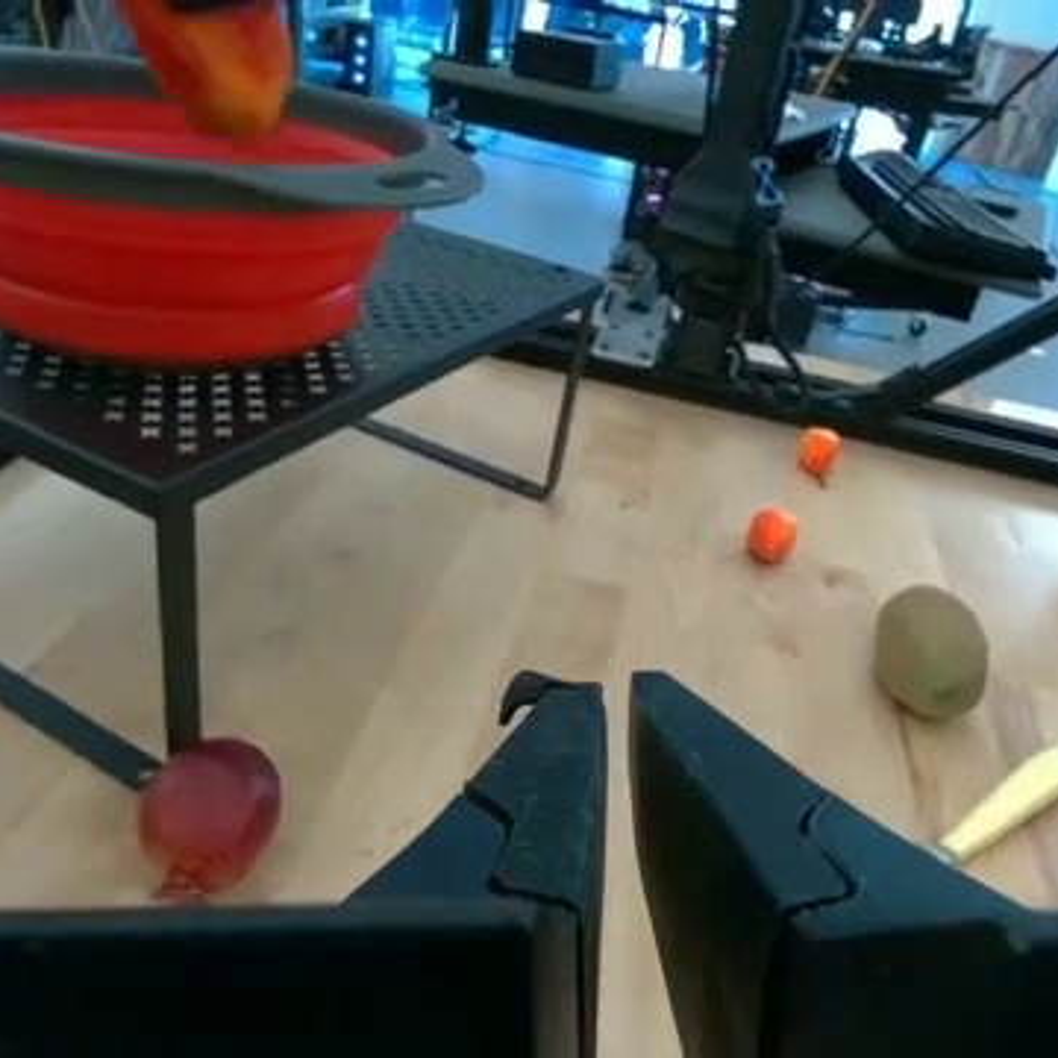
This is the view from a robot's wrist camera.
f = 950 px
- If the kiwi at pixel column 930, row 642 shifted slightly right in the frame, would the horizontal distance between the kiwi at pixel column 930, row 642 and the fruit at pixel column 210, row 794 shrink?
- No
- Because of the kiwi at pixel column 930, row 642, which side of the frame is the safe lane, right or left?
- Left
- Dragging both straight at the camera, does the fruit at pixel column 210, row 794 reach it before the kiwi at pixel column 930, row 642?
- Yes
- Which way should a virtual pan shift the view, right or left, so that the red bowl at pixel column 124, row 280 drifts toward the edge?
- Right
